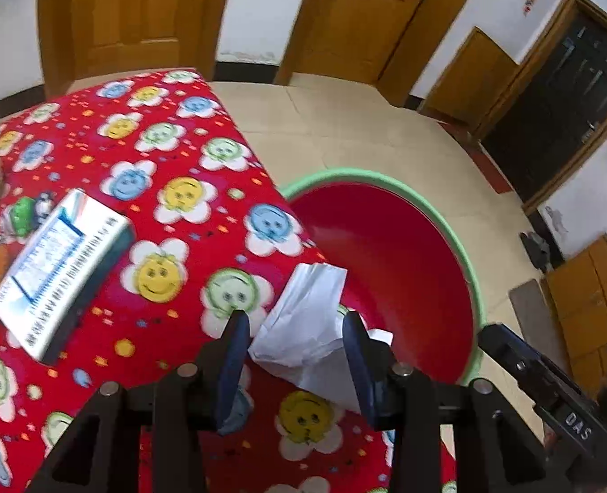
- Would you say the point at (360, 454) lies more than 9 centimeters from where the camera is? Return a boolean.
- True
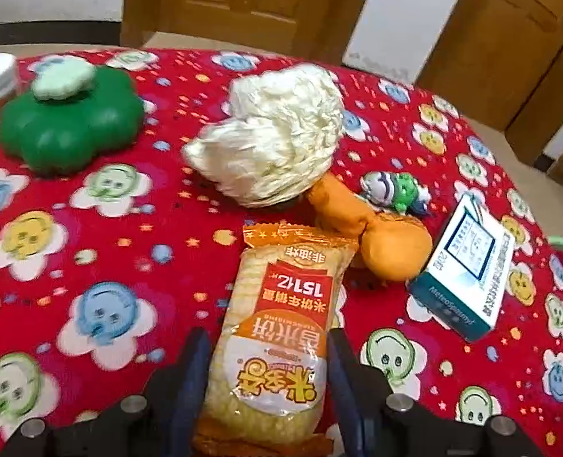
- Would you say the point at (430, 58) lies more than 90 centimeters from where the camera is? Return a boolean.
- True
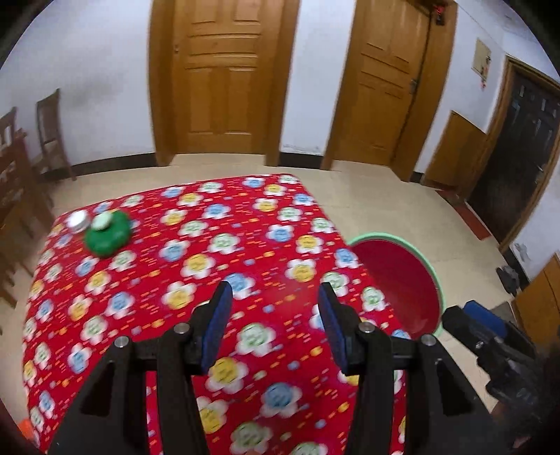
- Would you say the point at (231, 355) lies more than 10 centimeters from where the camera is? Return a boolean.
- True
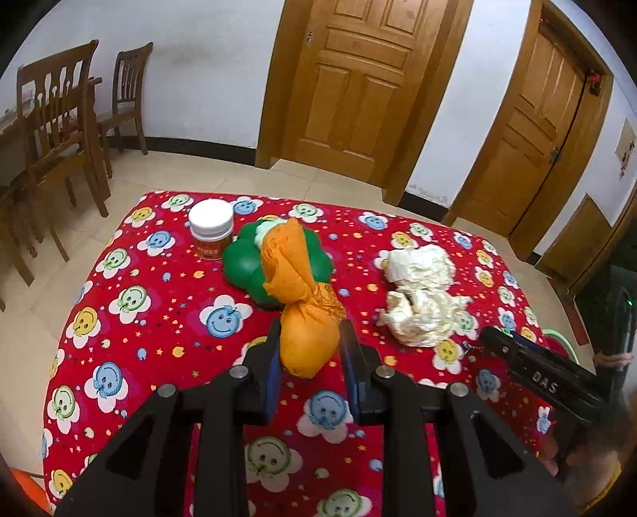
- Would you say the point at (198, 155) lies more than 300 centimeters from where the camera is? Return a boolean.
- False
